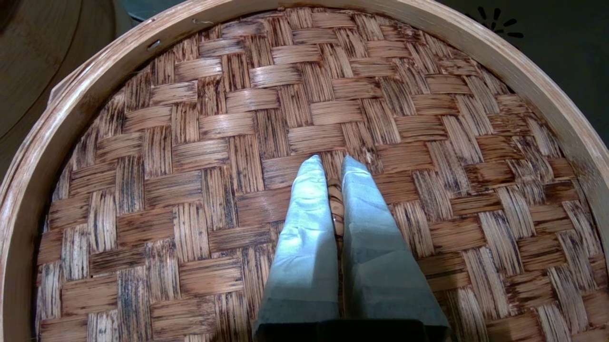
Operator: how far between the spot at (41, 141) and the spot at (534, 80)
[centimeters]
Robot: 23.7 centimeters
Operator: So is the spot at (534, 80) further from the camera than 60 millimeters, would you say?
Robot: yes
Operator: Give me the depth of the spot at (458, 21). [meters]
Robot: 0.163 meters
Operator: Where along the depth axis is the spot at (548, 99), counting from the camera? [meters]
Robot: 0.150 meters
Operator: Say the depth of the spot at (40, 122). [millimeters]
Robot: 137 millimeters
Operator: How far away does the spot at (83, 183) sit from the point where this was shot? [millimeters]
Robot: 140 millimeters
